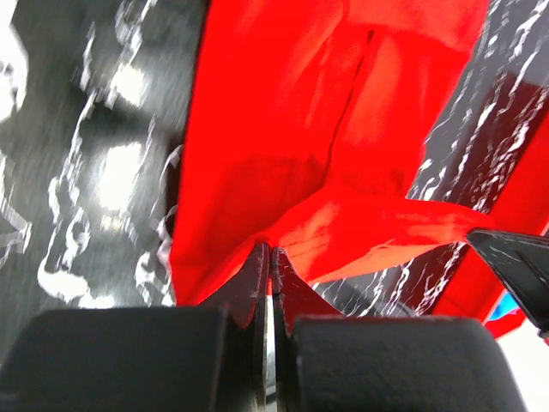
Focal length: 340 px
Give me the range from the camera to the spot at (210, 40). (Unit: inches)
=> 7.2 in or so.
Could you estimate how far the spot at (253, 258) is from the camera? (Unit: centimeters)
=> Roughly 12.1 cm from the viewpoint.
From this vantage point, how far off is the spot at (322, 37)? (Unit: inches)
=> 8.4 in or so.
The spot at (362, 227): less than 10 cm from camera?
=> No.
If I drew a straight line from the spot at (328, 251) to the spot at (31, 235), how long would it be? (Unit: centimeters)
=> Around 18.0 cm, point to point.
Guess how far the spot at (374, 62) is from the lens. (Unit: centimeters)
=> Roughly 24.3 cm from the viewpoint.
